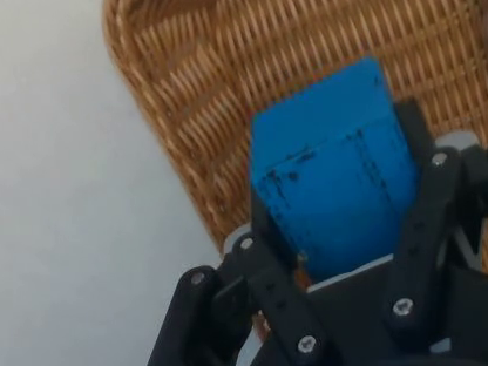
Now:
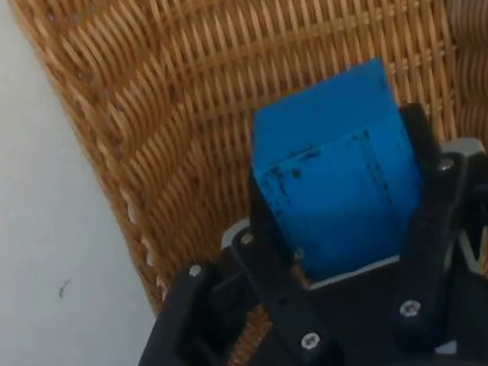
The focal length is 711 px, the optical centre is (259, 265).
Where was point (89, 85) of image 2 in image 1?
[172, 117]
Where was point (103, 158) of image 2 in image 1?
[192, 178]
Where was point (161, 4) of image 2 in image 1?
[232, 47]
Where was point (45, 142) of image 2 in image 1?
[145, 167]
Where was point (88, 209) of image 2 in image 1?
[182, 220]
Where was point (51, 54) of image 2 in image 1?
[146, 95]
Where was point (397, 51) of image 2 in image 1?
[435, 68]
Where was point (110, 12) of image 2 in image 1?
[191, 58]
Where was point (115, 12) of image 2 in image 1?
[195, 58]
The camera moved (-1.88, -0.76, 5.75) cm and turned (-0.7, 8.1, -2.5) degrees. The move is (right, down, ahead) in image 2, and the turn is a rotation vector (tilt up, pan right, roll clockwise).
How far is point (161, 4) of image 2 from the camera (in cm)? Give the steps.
Same point in image 1: (232, 47)
Lens distortion: small
With the camera's turn undone = (232, 47) rotated by (0.7, -8.1, 2.5) degrees = (140, 31)
Disparity in y = 31 - 4 = 27 px
Pixels from centre = 31 - 265 = -234 px
Depth = (focal length * move down - pixels from centre * move ahead) / disparity = (711 * (-0.76) - (-234) * 5.75) / 27 = (-540.36 - (-1345.5)) / 27 = 805.14 / 27 = 29.8 cm
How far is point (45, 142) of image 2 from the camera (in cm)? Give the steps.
Same point in image 1: (145, 167)
Lens distortion: small
With the camera's turn undone = (145, 167) rotated by (0.7, -8.1, 2.5) degrees = (43, 147)
Disparity in y = 147 - 142 = 5 px, too small to triangulate
Estimated depth ~ 36.6 cm
